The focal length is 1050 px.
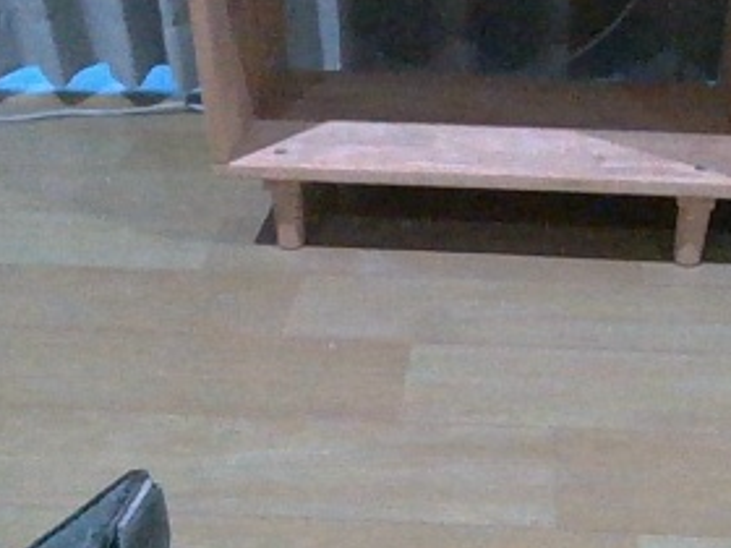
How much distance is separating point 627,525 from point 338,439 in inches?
10.35

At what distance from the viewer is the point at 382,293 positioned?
43.87 inches

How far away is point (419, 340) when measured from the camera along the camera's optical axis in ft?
3.415

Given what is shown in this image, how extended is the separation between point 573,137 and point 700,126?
16.1cm

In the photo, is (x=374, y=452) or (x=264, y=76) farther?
(x=264, y=76)

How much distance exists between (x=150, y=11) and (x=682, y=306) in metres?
0.865

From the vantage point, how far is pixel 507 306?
108.4 cm

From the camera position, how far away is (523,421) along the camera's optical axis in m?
0.928

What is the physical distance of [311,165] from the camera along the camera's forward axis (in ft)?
3.789

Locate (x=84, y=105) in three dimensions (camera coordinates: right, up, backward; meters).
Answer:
(-0.406, 0.245, -1.586)

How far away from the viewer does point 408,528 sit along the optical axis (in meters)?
0.825

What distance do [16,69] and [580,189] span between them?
33.87 inches

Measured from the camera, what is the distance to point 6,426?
0.958 m

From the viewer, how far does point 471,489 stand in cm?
85.8

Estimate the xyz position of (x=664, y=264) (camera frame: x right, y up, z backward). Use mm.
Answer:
(336, 10, -1144)

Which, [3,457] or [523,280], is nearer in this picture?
[3,457]

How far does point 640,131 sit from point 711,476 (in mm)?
486

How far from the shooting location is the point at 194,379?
1006mm

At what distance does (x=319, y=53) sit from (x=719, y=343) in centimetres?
65.4

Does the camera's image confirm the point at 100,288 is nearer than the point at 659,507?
No

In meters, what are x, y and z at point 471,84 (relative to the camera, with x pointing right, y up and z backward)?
(0.137, 0.241, -1.330)
